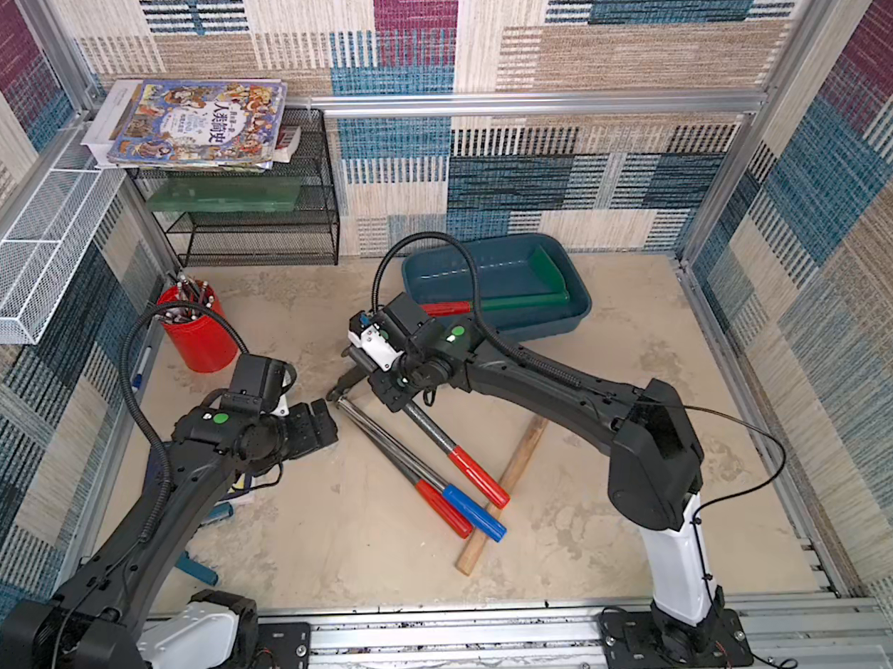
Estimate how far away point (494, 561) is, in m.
0.829
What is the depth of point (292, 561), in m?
0.836
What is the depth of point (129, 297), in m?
1.100
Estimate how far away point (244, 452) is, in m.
0.578
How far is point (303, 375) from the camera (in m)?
1.050
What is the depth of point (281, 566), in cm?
82.2
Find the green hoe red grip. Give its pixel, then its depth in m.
(552, 292), 1.145 m
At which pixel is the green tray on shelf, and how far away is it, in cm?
(182, 193), 100.5 cm
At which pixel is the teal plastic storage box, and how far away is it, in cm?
(445, 272), 121.2 cm
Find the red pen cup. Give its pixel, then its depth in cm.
(190, 332), 93.8 cm
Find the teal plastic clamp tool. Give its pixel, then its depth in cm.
(218, 510), 86.9 cm
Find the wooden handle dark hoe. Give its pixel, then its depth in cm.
(524, 452), 92.2 cm
